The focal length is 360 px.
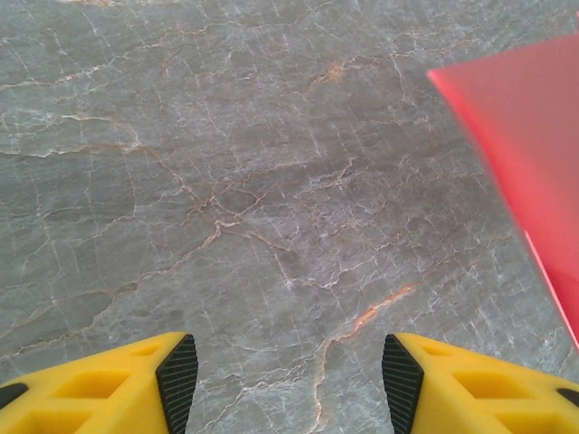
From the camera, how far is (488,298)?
0.852 feet

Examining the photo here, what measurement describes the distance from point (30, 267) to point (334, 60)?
241mm

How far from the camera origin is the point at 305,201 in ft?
0.76

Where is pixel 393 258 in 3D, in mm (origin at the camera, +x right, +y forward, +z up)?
(73, 241, -27)

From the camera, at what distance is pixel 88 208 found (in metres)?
0.19

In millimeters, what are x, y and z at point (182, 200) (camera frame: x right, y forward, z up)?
(-59, 204, 10)

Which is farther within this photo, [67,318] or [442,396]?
[67,318]

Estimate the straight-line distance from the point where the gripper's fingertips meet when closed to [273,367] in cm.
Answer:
11.3

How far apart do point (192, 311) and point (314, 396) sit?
83 mm

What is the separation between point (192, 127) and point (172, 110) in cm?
1.6

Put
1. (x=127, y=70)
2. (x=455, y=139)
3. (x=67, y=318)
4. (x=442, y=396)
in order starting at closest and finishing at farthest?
(x=442, y=396) → (x=67, y=318) → (x=127, y=70) → (x=455, y=139)

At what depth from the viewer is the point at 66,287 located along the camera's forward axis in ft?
0.57

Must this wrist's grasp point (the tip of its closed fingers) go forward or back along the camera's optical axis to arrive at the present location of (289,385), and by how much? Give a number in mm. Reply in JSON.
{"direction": "forward", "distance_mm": 102}

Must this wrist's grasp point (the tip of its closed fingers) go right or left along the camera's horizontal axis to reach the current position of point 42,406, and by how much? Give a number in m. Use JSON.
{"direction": "left", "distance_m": 0.041}

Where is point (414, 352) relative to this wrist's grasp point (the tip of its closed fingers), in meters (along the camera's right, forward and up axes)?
(0.027, -0.016, 0.005)

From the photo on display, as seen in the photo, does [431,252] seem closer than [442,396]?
No

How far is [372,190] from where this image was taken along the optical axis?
0.25 meters

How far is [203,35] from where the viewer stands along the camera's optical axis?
9.46 inches

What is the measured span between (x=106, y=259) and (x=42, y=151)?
0.07m

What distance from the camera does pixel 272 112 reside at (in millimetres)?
242

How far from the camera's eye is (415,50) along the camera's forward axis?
1.015 feet

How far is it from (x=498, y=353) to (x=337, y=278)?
0.13m

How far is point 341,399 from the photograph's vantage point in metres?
0.20

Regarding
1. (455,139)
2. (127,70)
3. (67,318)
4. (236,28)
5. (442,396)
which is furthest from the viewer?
(455,139)

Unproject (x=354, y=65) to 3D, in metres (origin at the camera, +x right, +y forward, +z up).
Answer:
(0.054, 0.279, 0.120)

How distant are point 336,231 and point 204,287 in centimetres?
9.2

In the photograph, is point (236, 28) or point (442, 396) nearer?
point (442, 396)
